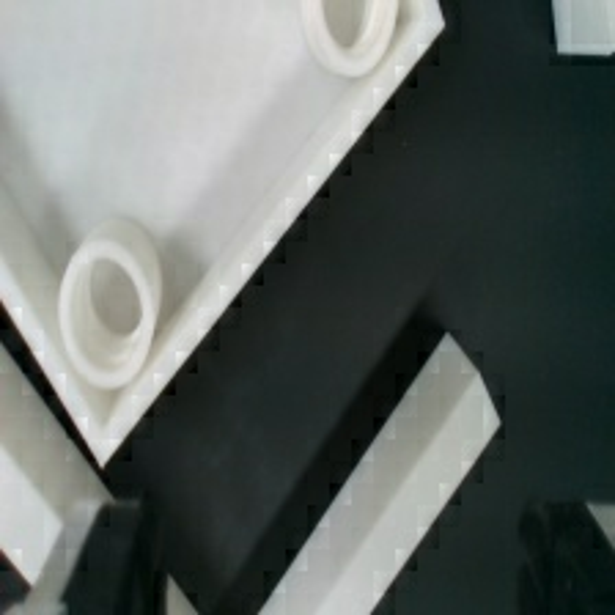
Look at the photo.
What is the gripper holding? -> Nothing that can be seen
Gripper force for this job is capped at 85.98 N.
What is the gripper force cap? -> The gripper force cap is 85.98 N.
Guess how far the surface at column 311, row 492 is from the lens. -> 0.221 m, roughly.
Looking at this photo, what's the depth of the surface at column 396, row 297? -> Around 0.211 m.
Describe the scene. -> Several white parts lie on a dark surface, seen from above. A large white piece with raised edges has ring-shaped sockets near its corners, and a long white bar lies beside it. Dark gripper fingers show at the bottom edge of the view.
Need depth of the panel at column 193, row 152 from the camera. -> 0.179 m, roughly.
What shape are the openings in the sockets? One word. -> Round
